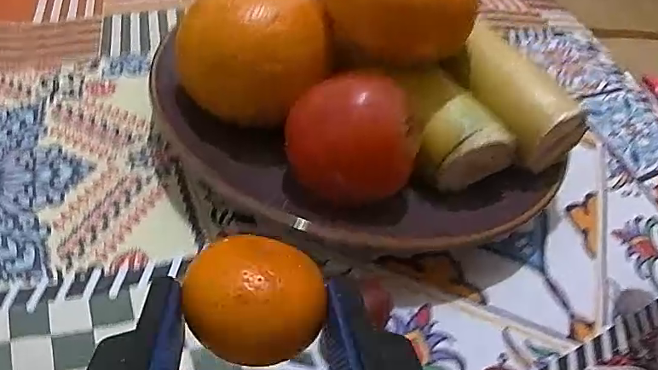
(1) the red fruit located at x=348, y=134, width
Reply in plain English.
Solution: Just about 0.044 m.
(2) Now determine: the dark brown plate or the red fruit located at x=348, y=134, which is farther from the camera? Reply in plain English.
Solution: Farther: the dark brown plate
